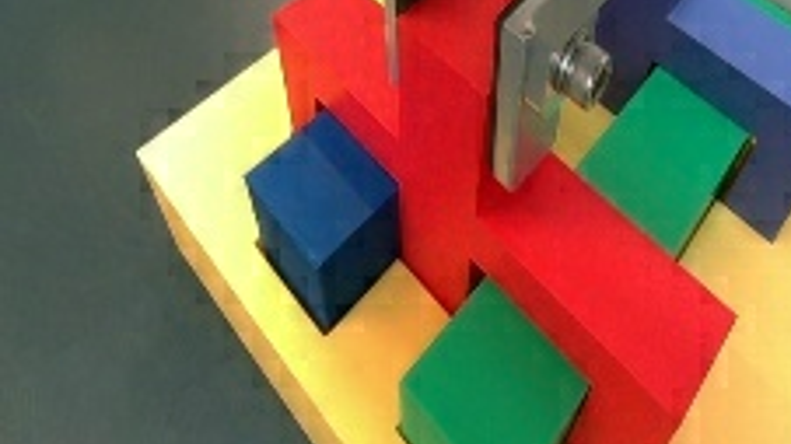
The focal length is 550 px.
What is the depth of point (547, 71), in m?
0.111
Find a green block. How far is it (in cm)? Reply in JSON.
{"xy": [491, 403], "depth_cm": 14.1}
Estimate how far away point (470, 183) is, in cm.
14.1
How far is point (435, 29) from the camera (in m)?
0.132
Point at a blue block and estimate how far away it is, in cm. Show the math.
Location: (323, 208)
Edges: (275, 262), (382, 172)
Span in the image = √((382 - 275)² + (262 - 172)²) = 140 px
Physical span ≈ 4.4 cm
Distance = focal length × physical span / span in the image = 550 × 4.4 / 140 = 17.3 cm
